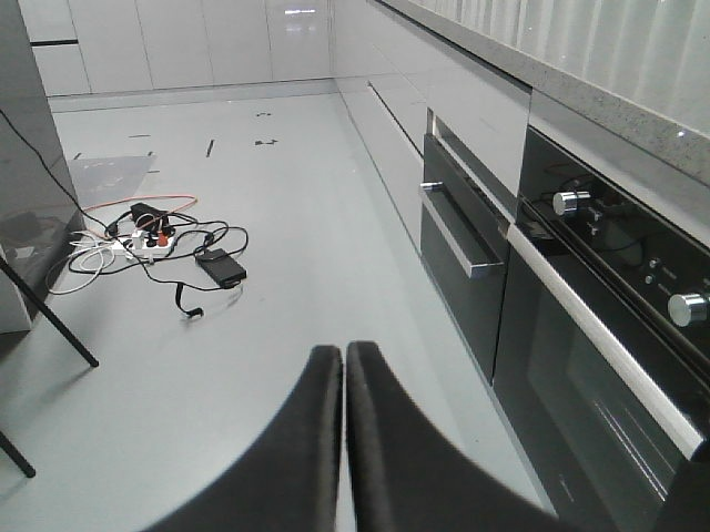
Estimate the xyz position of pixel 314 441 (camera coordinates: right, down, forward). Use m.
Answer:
(-0.004, 0.028, 0.078)

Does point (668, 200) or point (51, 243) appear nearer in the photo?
point (668, 200)

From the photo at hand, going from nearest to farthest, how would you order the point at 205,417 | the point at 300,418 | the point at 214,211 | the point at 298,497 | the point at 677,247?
1. the point at 298,497
2. the point at 300,418
3. the point at 677,247
4. the point at 205,417
5. the point at 214,211

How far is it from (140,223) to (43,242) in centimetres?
36.3

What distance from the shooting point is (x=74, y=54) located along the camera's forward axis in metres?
3.384

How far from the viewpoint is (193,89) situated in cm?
361.5

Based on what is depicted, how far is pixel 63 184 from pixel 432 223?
132.9 cm

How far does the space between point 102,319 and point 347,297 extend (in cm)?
74.8

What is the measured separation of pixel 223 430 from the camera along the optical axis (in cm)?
129.3

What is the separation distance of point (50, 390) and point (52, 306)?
1.312ft

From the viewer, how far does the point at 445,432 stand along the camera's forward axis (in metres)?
1.265

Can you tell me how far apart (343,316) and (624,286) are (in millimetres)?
1049

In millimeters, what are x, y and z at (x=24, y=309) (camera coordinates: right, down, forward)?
(-928, 197, 1627)

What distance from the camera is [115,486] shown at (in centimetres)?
117.9

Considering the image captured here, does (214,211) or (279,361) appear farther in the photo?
(214,211)

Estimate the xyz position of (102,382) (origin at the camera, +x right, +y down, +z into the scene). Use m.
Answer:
(-0.623, 0.367, 1.446)

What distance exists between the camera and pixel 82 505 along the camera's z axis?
1.142m

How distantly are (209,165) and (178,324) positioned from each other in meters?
1.261

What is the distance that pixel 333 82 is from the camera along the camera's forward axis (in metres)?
3.735

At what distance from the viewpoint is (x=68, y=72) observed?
3.434 m

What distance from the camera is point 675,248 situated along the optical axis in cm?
57.0

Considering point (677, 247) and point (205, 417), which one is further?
point (205, 417)

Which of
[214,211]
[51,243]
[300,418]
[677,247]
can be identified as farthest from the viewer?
[214,211]
